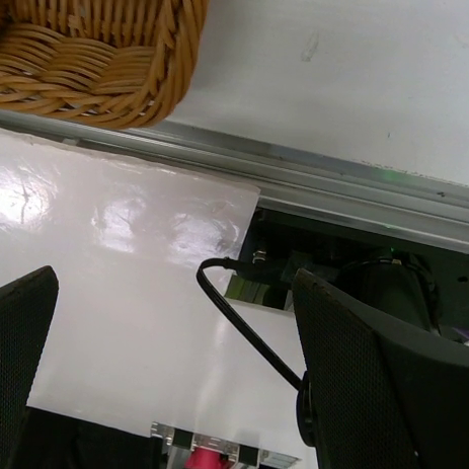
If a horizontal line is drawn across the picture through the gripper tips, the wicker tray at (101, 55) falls above it.
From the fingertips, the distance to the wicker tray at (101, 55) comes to 11.8 cm.
